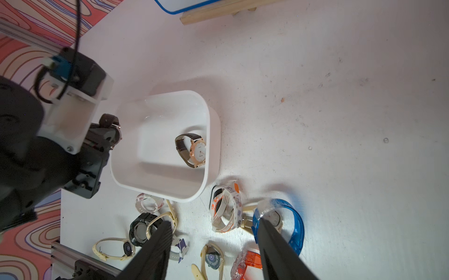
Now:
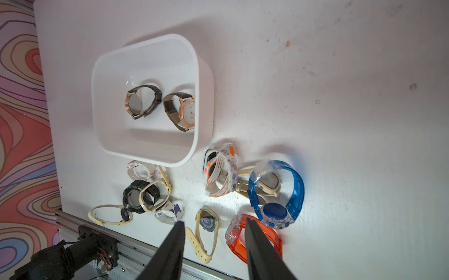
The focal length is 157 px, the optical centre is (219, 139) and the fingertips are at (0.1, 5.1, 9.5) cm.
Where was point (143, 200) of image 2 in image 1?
[150, 234]
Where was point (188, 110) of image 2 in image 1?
[198, 149]
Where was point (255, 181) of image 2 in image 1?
[259, 218]
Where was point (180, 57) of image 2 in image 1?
[192, 105]
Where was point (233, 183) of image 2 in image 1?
[238, 219]
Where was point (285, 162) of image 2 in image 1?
[285, 201]
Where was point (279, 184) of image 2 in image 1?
[281, 221]
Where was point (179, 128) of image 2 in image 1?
[189, 165]
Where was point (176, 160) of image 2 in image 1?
[186, 196]
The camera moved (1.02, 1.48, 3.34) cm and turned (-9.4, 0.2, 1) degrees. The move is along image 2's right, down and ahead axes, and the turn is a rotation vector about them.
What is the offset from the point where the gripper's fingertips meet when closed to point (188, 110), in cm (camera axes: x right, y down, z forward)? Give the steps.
Match in image 1: (198, 149)
Lens distortion: small, but non-square pixels can throw off triangulation
Depth ≈ 24.6 cm
Right of the camera ≈ -4.7 cm
Down from the camera ≈ -4.3 cm
From the fingertips = (right, down, depth) − fingertips = (-4.7, -4.3, 24.6) − (0.1, 5.1, 9.5) = (-4.8, -9.4, 15.1) cm
Would closing now pinch that exact spot? no
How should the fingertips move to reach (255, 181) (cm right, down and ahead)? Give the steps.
Match in image 1: (259, 218)
Lens distortion: small
With the camera's turn undone = (259, 218) rotated by (9.4, -0.2, -1) degrees = (257, 187)
Parallax in y = 187 − 181 = 6 px, too small to triangulate
Depth ≈ 19.1 cm
Right of the camera ≈ 4.5 cm
Down from the camera ≈ 4.8 cm
From the fingertips = (right, down, depth) − fingertips = (4.5, 4.8, 19.1) − (0.1, 5.1, 9.5) = (4.4, -0.3, 9.6) cm
Would closing now pinch that exact spot? no
